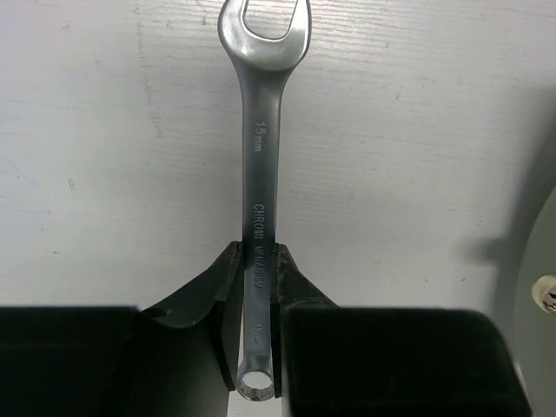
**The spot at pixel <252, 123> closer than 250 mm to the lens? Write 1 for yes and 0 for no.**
1

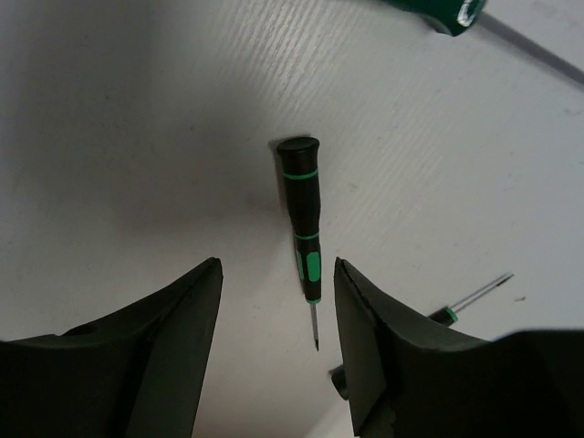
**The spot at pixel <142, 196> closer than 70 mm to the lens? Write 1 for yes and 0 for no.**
0

